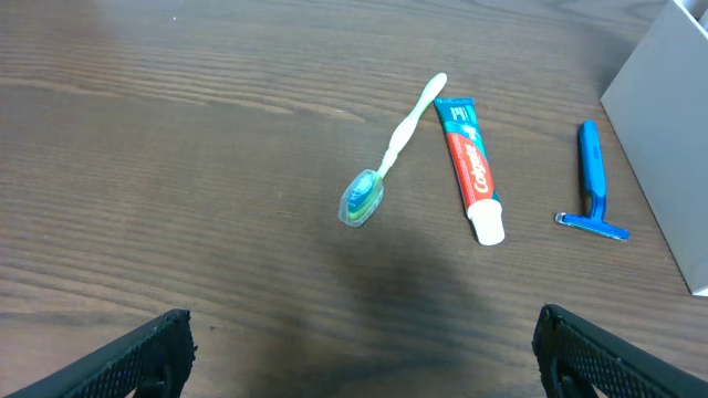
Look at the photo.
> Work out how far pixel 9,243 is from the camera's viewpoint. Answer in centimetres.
About 22.9 centimetres
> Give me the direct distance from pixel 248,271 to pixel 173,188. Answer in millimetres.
About 91 millimetres
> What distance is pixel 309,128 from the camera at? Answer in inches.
About 11.7 inches
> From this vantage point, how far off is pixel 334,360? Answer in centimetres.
About 19.1 centimetres
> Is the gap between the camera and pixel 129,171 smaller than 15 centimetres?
No
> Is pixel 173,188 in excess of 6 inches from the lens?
Yes
